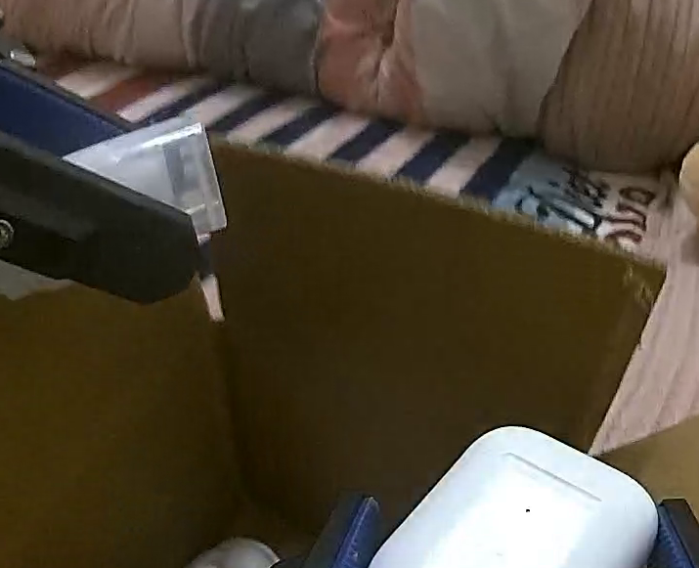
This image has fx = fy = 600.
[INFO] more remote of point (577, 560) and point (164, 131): Point (164, 131).
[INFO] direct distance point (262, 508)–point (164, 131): 19.8 cm.
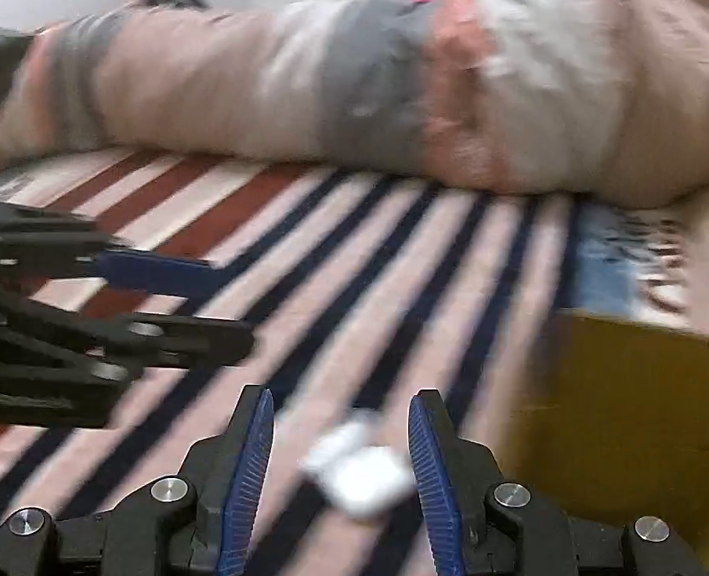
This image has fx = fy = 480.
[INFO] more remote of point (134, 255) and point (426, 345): Point (426, 345).
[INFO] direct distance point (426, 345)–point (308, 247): 19.9 cm.
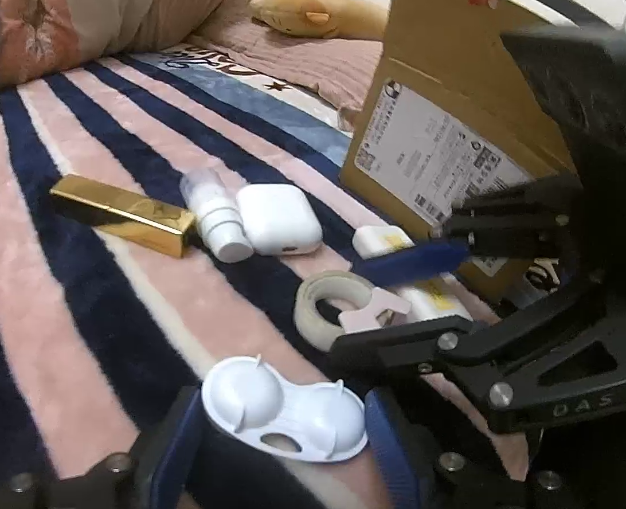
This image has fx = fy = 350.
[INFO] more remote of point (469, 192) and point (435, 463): Point (469, 192).
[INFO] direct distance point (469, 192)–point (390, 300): 9.9 cm.
